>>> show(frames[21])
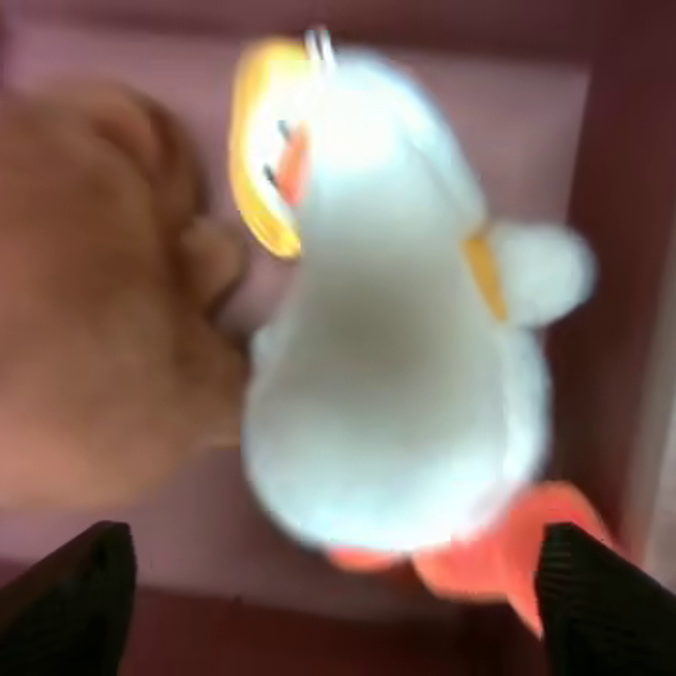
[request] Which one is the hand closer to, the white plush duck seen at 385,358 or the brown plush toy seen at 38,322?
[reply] the white plush duck
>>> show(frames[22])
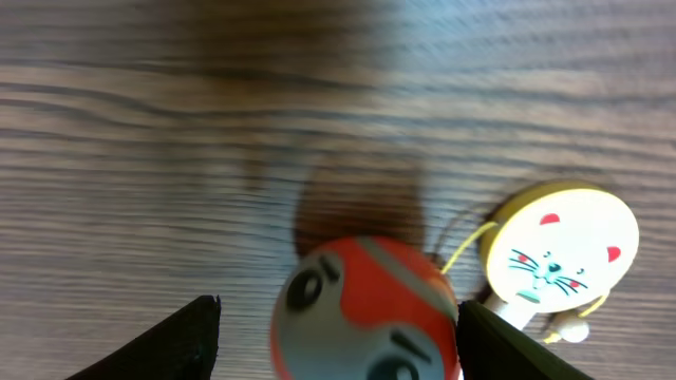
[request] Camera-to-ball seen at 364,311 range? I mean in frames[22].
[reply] ~85 mm
